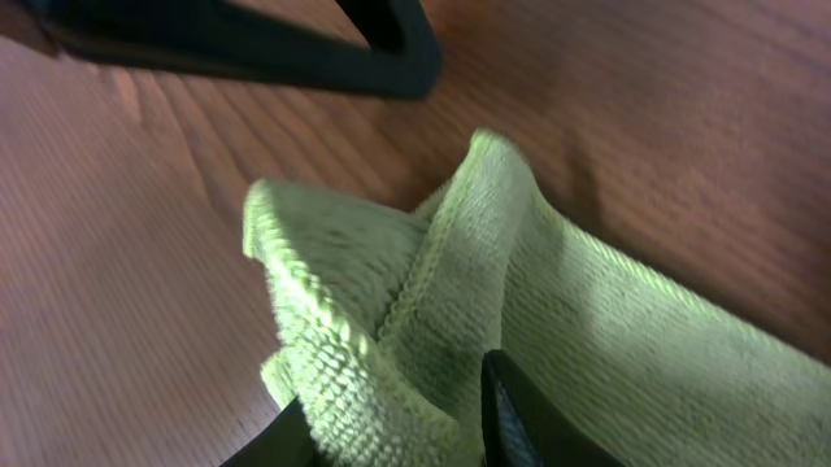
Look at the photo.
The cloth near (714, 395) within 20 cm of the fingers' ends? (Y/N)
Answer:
Y
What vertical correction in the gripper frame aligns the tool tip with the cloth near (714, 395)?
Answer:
down: 2.1 cm
